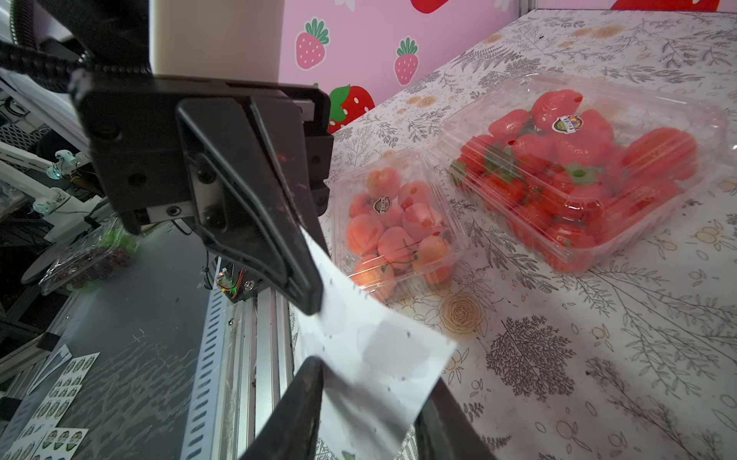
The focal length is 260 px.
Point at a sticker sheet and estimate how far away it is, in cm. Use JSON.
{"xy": [62, 355], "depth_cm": 47.4}
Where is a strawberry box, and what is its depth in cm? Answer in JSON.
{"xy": [582, 157], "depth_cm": 22.7}
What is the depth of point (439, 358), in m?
0.063
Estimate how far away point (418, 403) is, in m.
0.069
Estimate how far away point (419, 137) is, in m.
0.468
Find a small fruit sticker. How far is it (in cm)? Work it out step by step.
Position in the image: (311, 43)
Opposite edges: (296, 39), (324, 48)
Span in the image = sqrt((324 - 296)^2 + (48 - 39)^2) = 29 px
Real span: about 6.1 cm
Distance = focal length * real span / span in the image = 260 * 6.1 / 29 = 54.7 cm
